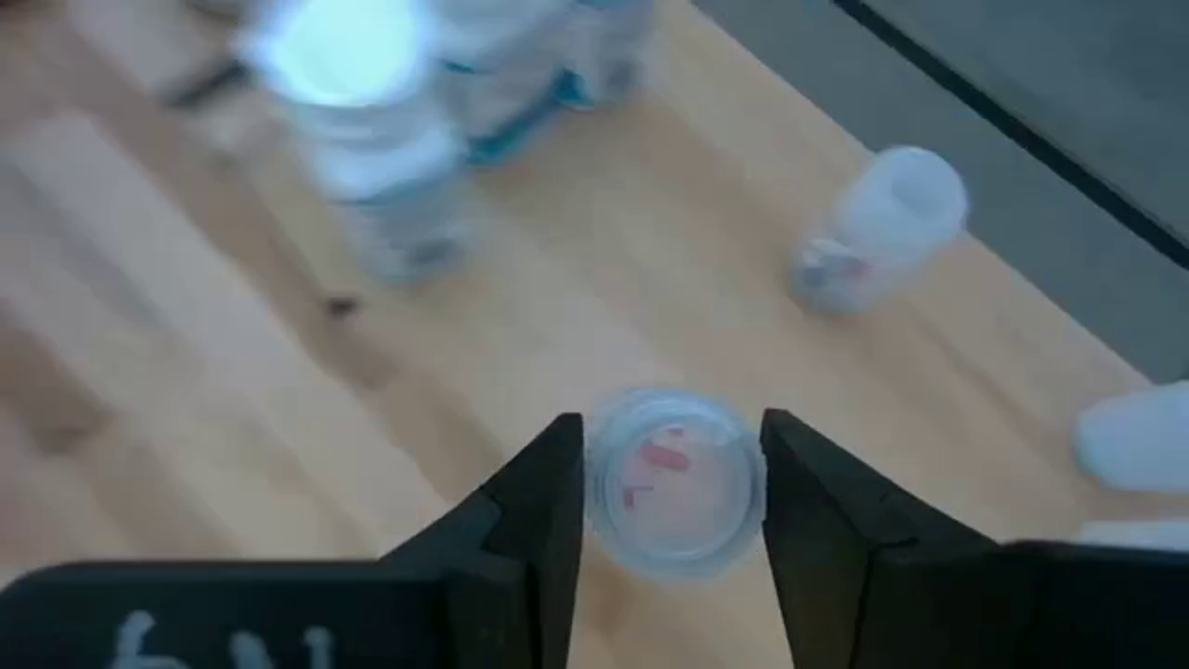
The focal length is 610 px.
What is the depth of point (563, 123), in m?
0.25
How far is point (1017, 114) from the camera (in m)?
1.53
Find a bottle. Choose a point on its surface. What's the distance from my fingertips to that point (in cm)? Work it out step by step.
Where the fingertips would meet: at (659, 443), depth ≈ 10.9 cm
Bottle: at (340, 54), depth ≈ 14.9 cm
Forward = object depth - fingertip depth = 14.9 - 10.9 = 4.0 cm
Right of the fingertips ≈ -7.5 cm
Down from the fingertips ≈ -8.9 cm
Straight-line distance = √(forward² + right² + down²) = √(4.0² + (-7.5)² + (-8.9)²) = 12.3 cm
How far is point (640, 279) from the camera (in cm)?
23.2
